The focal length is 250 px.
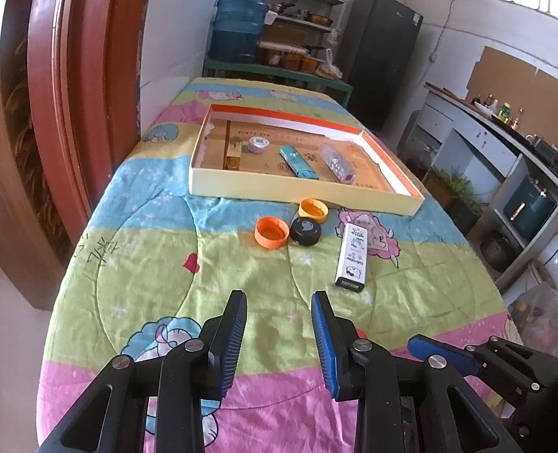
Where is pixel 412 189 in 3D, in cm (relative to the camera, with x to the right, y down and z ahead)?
(19.4, -5.4, 32.3)

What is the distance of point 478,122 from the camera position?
96.3 cm

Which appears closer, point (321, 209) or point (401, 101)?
point (321, 209)

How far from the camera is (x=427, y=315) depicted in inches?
7.76

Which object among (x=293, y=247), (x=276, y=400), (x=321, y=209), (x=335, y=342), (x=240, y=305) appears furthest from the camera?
(x=321, y=209)

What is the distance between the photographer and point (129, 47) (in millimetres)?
210

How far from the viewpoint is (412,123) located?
65.77 inches

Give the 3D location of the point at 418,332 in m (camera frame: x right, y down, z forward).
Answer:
(0.124, 0.093, 0.182)

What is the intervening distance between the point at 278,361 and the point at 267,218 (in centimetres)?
12.8

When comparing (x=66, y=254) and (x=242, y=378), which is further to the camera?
(x=66, y=254)

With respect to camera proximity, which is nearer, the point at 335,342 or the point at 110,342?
the point at 335,342

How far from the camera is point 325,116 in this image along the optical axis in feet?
1.934

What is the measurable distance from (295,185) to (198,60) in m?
0.863

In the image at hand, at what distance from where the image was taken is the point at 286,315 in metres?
0.175

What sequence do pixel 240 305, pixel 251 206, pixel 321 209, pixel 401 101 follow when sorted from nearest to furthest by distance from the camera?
pixel 240 305 → pixel 251 206 → pixel 321 209 → pixel 401 101

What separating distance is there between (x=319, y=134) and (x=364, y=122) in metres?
2.185

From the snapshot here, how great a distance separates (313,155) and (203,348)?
340 millimetres

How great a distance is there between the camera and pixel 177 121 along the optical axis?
38.4cm

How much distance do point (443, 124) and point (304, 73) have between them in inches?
35.95

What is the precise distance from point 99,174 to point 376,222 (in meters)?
0.366

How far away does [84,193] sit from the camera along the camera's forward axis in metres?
0.273

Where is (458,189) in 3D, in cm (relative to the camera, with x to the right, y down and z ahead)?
(107.3, -22.9, 120.8)

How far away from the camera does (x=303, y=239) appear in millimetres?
229
